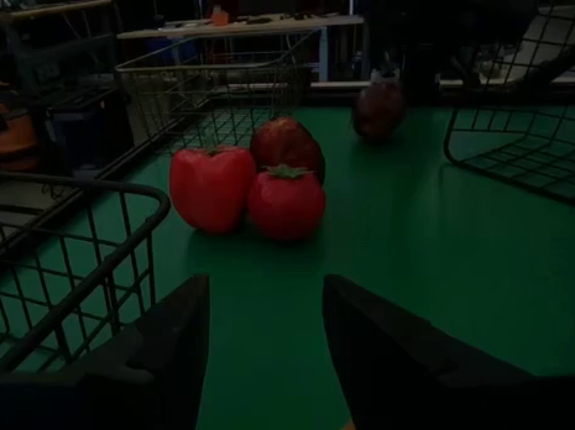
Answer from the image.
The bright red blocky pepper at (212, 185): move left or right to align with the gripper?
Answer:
right
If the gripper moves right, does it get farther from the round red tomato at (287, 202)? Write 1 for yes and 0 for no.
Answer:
0
